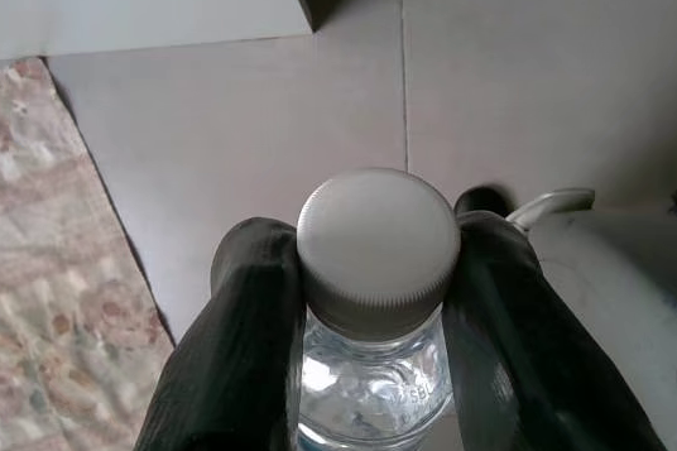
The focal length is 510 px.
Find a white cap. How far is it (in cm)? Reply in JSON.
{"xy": [378, 233], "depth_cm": 8.3}
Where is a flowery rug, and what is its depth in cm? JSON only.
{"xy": [49, 348], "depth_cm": 71.9}
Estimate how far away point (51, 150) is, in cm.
67.2
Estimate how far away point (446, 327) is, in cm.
8.7
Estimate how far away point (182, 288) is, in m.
0.689
